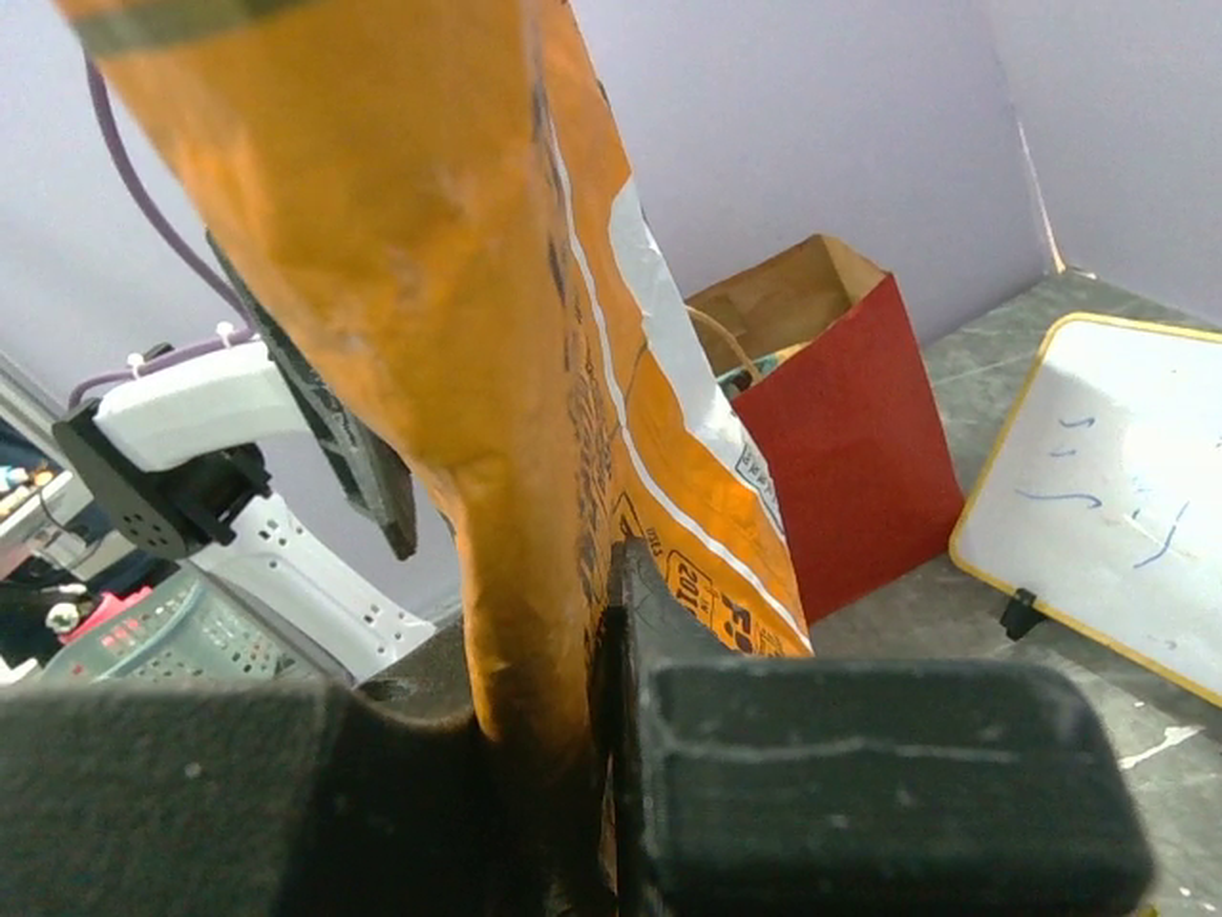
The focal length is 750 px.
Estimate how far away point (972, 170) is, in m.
0.818
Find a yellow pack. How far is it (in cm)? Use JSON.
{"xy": [405, 170], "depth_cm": 5.0}
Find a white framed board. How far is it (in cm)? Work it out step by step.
Pixel: (1093, 514)
Endpoints: (1086, 314), (1086, 633)
Apparent size = 633 - 314 = 319 px
Real size ~ 23.2 cm
Distance from the camera = focal length * real size / apparent size = 750 * 23.2 / 319 = 54.5 cm
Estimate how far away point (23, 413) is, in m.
0.661
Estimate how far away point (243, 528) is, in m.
0.540
